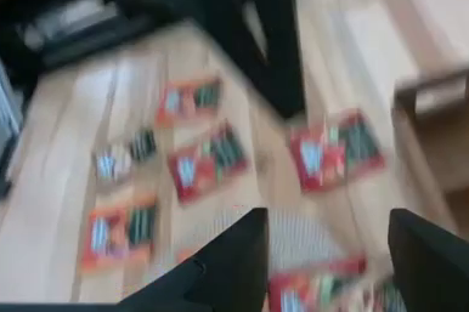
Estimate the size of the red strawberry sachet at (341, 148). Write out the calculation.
Real size: about 7.3 cm
Edges: (297, 166), (374, 136)
Size in pixels = sqrt((374 - 297)^2 + (166 - 136)^2) = 83 px
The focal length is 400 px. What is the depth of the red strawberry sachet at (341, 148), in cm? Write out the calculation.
Depth = focal length * real size / size in pixels = 400 * 7.3 / 83 = 35.2 cm
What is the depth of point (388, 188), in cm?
32.1
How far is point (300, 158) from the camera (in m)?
0.358
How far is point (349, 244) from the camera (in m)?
0.303
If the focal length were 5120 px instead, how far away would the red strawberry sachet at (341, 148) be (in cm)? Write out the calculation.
Depth = focal length * real size / size in pixels = 5120 * 7.3 / 83 = 450.3 cm
